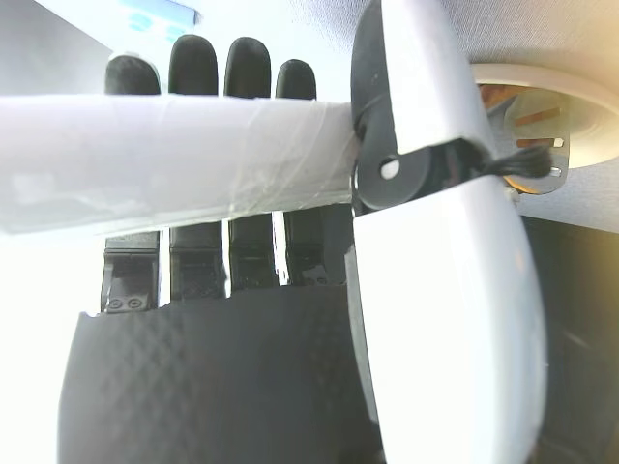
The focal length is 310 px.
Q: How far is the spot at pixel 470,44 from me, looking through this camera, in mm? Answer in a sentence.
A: The z-distance from the camera to the spot at pixel 470,44 is 120 mm.
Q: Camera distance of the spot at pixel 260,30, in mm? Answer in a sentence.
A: Looking through the camera, the spot at pixel 260,30 is about 138 mm away.
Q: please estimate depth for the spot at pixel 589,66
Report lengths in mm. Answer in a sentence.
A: Seen from the camera, the spot at pixel 589,66 lies at a depth of 113 mm.
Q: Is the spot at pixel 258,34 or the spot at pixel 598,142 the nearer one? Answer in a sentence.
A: Checking the spot at pixel 258,34 against the spot at pixel 598,142, the one with less depth is the spot at pixel 258,34.
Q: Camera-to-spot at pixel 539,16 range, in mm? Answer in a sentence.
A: Seen from the camera, the spot at pixel 539,16 lies at a depth of 97 mm.
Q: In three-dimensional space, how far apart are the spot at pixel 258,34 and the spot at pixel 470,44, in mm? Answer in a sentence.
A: The Euclidean distance from the spot at pixel 258,34 to the spot at pixel 470,44 measures 93 mm.
